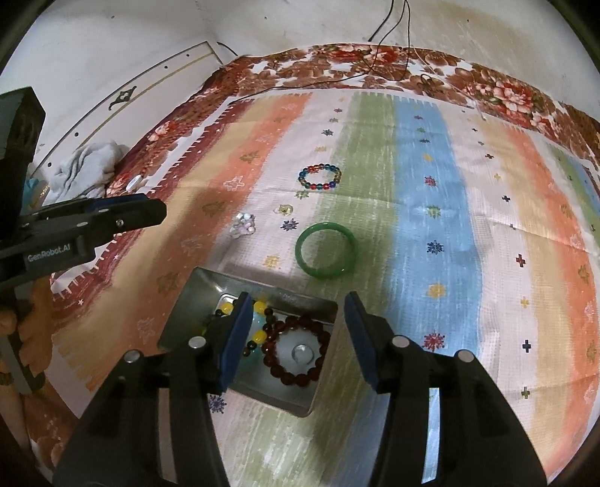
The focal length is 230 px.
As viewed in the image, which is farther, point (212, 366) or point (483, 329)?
point (483, 329)

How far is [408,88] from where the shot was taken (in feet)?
1.685

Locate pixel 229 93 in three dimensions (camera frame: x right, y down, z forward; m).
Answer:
(-0.254, -0.537, 0.677)

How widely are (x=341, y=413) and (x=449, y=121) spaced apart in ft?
1.916

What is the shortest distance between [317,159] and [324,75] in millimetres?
489

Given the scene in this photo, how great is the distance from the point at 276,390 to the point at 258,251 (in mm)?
167

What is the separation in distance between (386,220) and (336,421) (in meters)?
0.240

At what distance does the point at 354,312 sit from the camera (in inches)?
4.01

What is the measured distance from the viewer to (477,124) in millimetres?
383

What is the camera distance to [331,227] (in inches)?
11.37

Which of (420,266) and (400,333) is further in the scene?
(420,266)

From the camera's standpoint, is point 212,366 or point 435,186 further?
point 435,186

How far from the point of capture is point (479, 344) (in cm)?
16.4

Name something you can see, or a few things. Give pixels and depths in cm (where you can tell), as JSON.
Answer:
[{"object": "green bangle", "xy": [325, 250]}, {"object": "dark red bead bracelet", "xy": [296, 350]}, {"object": "metal box", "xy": [210, 296], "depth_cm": 22.8}, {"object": "yellow-and-black bead bracelet", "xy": [259, 309]}, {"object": "multicoloured bead bracelet", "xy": [320, 177]}]

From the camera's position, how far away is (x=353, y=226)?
0.938 feet

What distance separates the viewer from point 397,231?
27.0cm

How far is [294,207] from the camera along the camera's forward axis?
1.058 feet

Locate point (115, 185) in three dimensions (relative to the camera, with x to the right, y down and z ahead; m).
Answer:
(-0.521, -0.161, 0.480)
